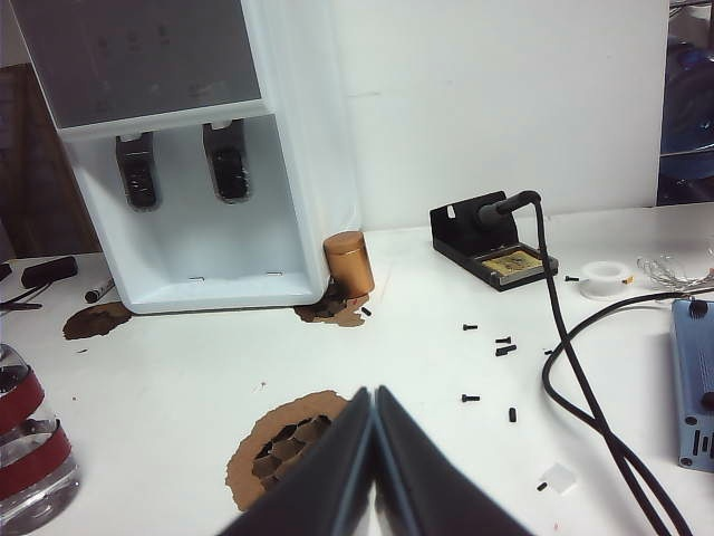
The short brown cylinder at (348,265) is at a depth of 56.1 cm.
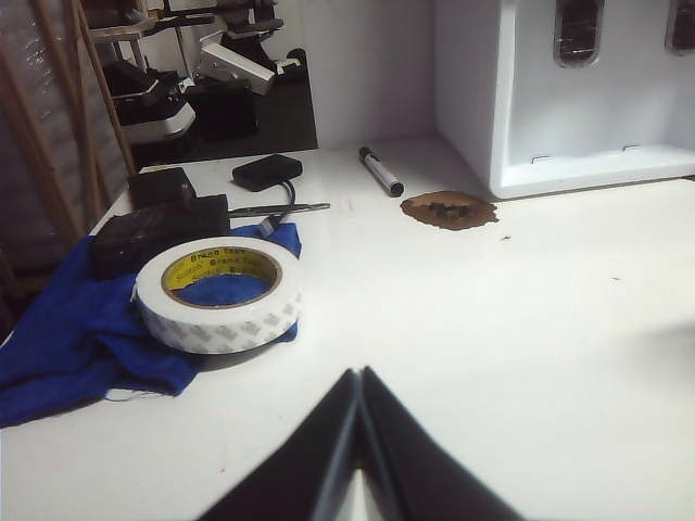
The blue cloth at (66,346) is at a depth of 33.9 cm.
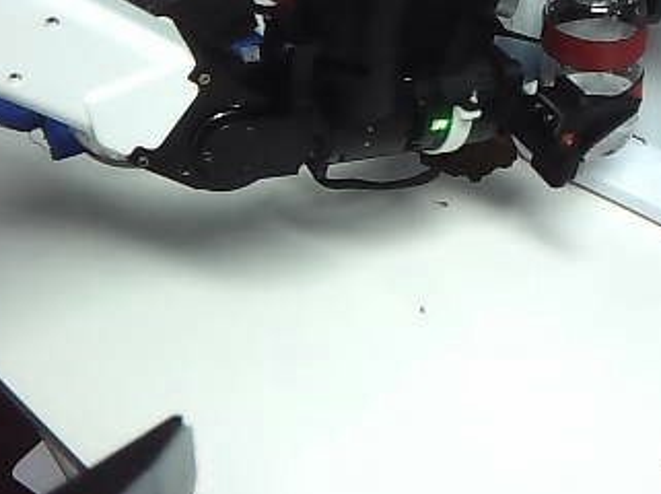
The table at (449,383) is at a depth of 55.5 cm.
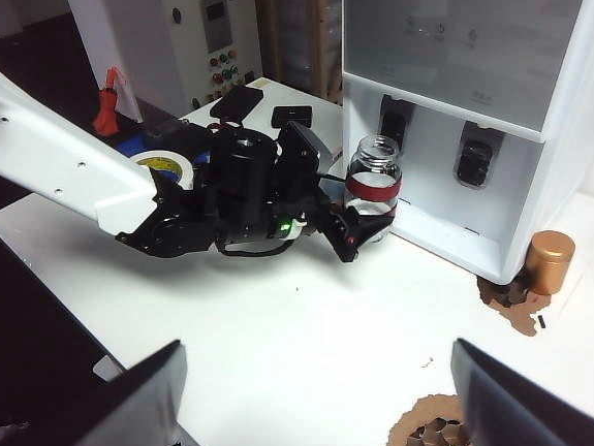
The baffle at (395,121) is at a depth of 54.0 cm.
